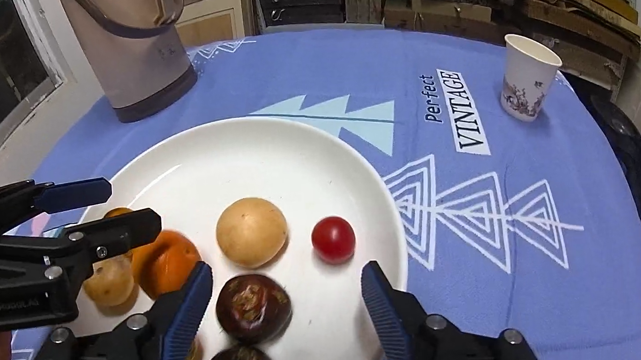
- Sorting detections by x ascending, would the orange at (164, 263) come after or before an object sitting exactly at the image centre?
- before
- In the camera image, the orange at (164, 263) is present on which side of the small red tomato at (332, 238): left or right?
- left
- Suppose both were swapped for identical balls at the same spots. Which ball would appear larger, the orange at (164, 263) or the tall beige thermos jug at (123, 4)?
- the orange
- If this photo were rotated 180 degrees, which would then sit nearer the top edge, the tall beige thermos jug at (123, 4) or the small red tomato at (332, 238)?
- the small red tomato
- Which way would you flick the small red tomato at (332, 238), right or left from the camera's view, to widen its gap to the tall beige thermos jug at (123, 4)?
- right
